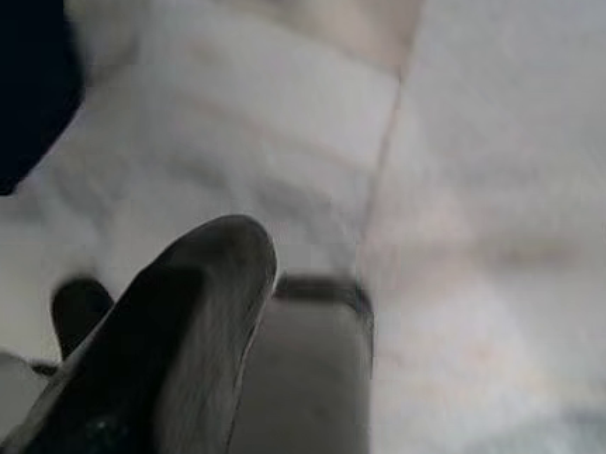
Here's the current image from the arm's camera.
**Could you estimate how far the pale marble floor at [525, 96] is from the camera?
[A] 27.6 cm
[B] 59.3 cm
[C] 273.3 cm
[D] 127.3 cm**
B

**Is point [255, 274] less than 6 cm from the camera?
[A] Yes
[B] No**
B

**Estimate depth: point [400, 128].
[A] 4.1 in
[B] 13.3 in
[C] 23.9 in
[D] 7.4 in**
C

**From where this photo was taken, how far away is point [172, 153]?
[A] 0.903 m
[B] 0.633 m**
B

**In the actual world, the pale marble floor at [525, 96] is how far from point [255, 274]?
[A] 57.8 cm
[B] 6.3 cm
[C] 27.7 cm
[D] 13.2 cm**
A

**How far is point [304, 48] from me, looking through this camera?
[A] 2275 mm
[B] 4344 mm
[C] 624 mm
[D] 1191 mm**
C

